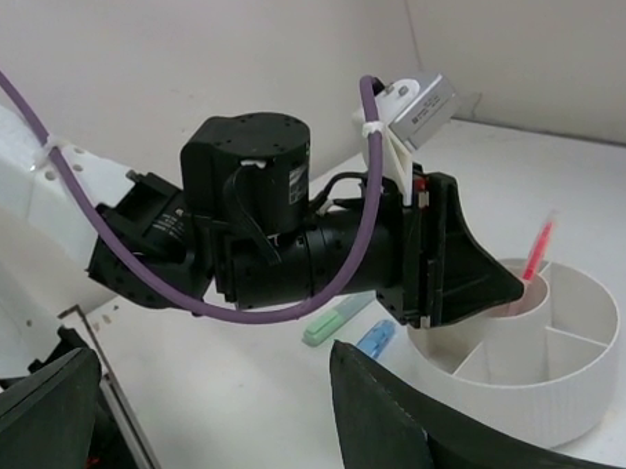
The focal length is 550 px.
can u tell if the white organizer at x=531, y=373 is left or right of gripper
right
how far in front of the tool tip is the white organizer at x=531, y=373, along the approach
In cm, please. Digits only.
13.0
